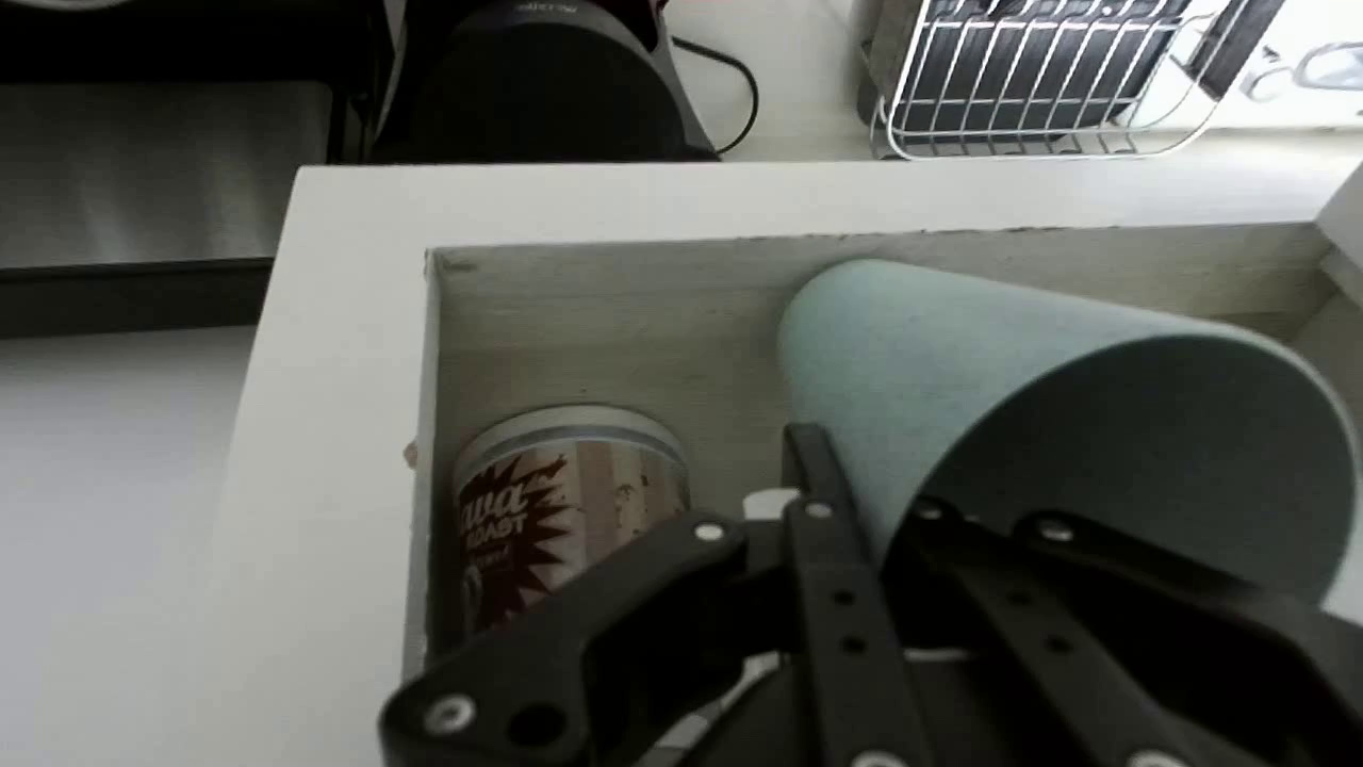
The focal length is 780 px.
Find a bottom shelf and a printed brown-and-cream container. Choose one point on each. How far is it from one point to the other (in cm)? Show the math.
Bottom shelf: at (639, 342), depth ≈ 25.9 cm
Printed brown-and-cream container: at (571, 511), depth ≈ 25.3 cm
Difference across the image ≈ 5.9 cm
Depth difference = 25.9 - 25.3 = 0.6 cm
Straight-line distance = sqrt(difference across the image^2 + depth difference^2) = sqrt(5.9^2 + 0.6^2) = 5.9 cm
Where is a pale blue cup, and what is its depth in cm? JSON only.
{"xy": [904, 351], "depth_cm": 15.7}
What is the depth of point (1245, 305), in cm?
30.0
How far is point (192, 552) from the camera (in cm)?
49.0
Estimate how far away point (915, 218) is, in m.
0.249
